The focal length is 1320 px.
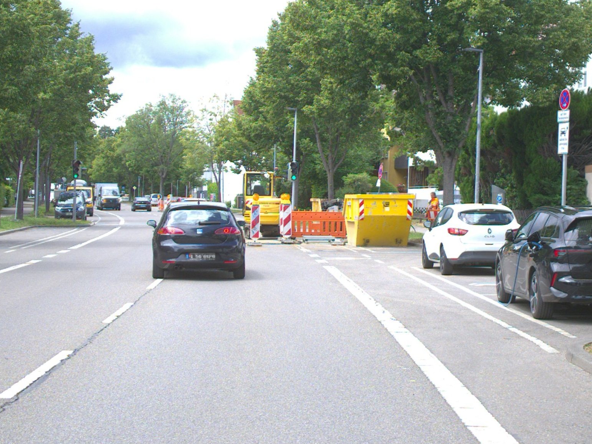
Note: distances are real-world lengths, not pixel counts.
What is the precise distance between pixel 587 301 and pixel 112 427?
848cm

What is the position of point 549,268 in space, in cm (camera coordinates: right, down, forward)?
(321, 59, 1673)

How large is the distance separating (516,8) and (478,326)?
25.1 meters

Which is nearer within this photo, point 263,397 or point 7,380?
point 263,397

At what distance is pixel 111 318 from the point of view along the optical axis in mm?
16580

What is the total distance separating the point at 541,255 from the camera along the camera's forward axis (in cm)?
1701

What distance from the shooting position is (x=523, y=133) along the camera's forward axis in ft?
148

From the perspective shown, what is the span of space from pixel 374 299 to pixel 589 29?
22992mm

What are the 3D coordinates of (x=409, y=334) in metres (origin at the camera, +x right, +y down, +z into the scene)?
(1.28, 1.27, 14.90)

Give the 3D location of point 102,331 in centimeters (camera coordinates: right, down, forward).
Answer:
(-220, 125, 1500)

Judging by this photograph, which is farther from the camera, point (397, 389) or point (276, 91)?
point (276, 91)

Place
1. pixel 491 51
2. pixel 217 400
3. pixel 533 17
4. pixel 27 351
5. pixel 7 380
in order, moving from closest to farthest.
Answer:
pixel 217 400, pixel 7 380, pixel 27 351, pixel 491 51, pixel 533 17

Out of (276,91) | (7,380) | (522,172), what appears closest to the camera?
(7,380)

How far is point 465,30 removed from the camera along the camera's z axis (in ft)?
135

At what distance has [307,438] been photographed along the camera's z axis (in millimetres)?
8545

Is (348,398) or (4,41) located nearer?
(348,398)

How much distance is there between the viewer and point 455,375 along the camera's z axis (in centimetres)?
1145

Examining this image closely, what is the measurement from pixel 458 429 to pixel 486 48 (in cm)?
3661

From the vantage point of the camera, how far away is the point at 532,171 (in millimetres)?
45772

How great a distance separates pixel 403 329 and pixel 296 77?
57361 mm

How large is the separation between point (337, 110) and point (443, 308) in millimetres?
52007

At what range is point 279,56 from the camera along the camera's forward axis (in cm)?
7188

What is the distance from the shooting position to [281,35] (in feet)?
235
